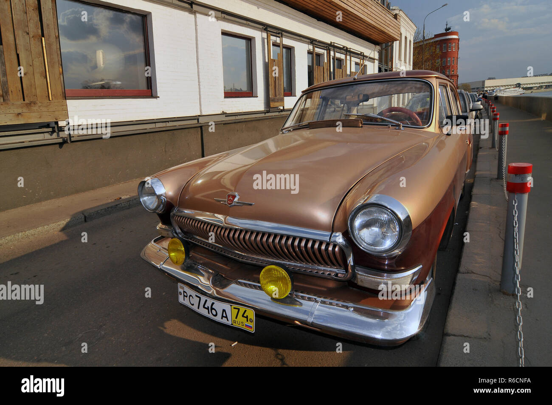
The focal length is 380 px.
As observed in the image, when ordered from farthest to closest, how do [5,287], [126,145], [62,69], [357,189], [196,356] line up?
[126,145] → [62,69] → [5,287] → [196,356] → [357,189]

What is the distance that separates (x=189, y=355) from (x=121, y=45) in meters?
7.01

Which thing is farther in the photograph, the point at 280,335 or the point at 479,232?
the point at 479,232

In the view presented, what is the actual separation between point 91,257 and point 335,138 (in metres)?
2.92

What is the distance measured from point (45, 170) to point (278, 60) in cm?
796

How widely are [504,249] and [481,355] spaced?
3.07 ft

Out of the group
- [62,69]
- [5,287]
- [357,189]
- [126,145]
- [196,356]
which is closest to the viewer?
[357,189]

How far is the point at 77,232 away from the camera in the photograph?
5.05 metres

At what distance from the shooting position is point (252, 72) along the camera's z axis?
36.8 ft

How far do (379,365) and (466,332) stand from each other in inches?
23.5

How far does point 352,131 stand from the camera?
3.18 meters

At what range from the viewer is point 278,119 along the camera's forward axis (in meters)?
12.6

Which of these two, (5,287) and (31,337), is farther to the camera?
(5,287)

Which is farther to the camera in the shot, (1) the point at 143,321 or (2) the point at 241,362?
(1) the point at 143,321

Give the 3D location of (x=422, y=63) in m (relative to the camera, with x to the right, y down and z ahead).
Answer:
(13.88, -13.13, 35.88)

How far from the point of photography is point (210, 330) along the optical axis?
270 cm

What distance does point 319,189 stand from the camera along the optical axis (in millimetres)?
2105

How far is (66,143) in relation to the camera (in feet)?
21.0

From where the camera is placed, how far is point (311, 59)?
14531mm

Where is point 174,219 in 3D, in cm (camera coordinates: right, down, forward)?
(-71, 12, 263)

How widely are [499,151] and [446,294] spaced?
13.9 feet

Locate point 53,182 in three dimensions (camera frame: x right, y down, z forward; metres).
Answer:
(-3.70, -0.33, 6.27)

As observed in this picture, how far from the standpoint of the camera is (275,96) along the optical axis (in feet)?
39.0
